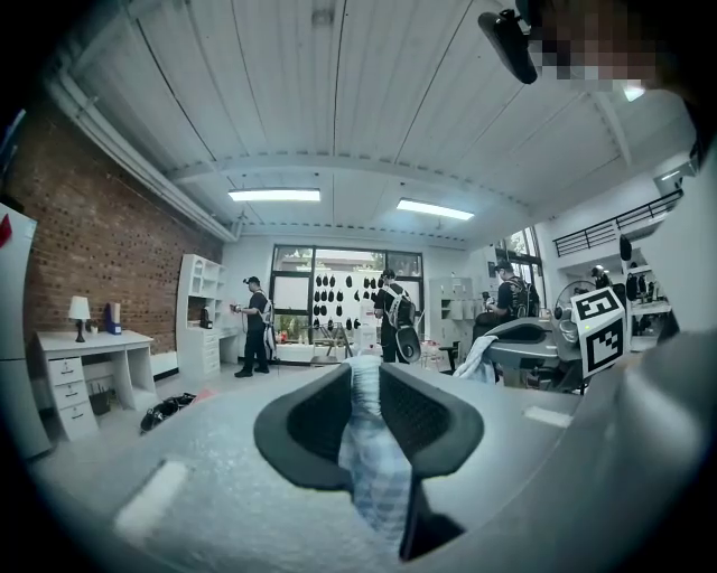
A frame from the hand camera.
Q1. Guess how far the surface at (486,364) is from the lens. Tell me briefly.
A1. In this image, the depth of the surface at (486,364) is roughly 17.8cm.

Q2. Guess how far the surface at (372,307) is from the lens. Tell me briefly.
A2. In this image, the depth of the surface at (372,307) is roughly 328.5cm.

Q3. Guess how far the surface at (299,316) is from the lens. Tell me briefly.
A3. In this image, the depth of the surface at (299,316) is roughly 363.2cm.

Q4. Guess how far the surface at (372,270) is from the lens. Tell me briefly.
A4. In this image, the depth of the surface at (372,270) is roughly 404.2cm.

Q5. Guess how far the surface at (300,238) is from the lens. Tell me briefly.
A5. In this image, the depth of the surface at (300,238) is roughly 375.9cm.

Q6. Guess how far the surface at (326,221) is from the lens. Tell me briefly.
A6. In this image, the depth of the surface at (326,221) is roughly 340.3cm.

